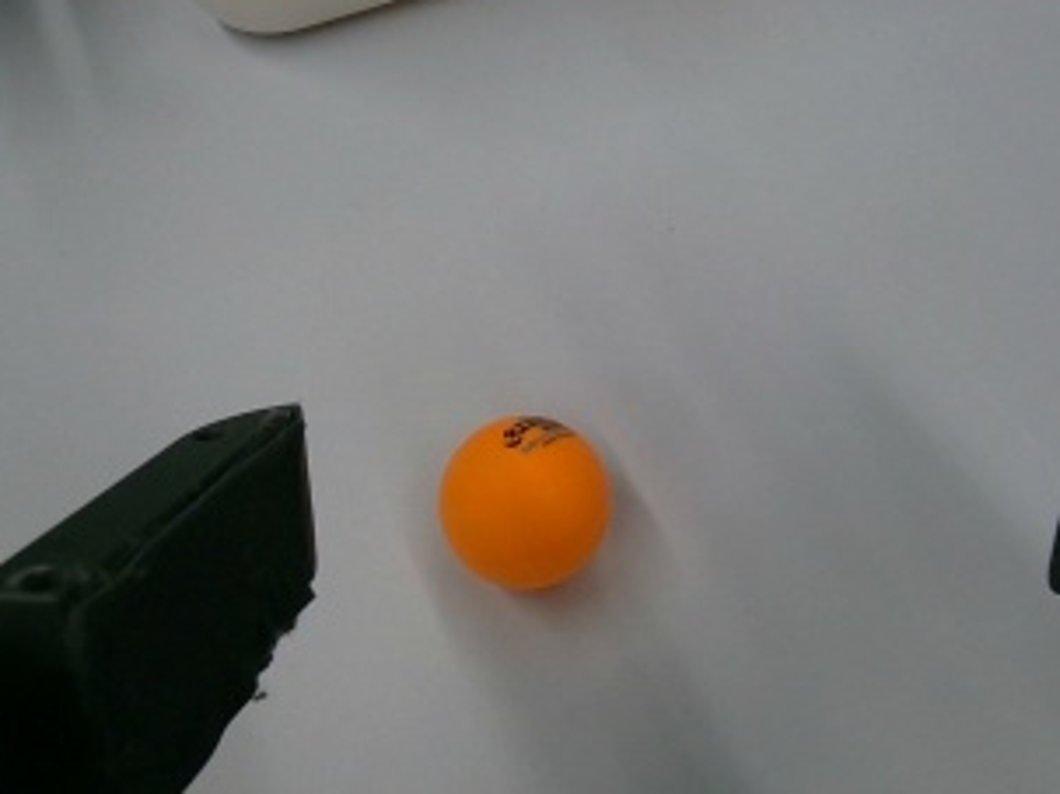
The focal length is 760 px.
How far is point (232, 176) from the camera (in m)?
0.257
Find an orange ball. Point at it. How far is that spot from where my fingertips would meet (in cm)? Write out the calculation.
Where the fingertips would meet: pixel (664, 418), depth ≈ 11.2 cm
Orange ball: pixel (526, 484), depth ≈ 16.3 cm
Ahead = object depth - fingertip depth = 16.3 - 11.2 = 5.1 cm
Right of the fingertips ≈ -2.5 cm
Down from the fingertips ≈ 1.7 cm
Distance = √(ahead² + right² + down²) = √(5.1² + (-2.5)² + 1.7²) = 5.9 cm
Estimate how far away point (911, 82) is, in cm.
29.3
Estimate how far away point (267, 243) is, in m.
0.243
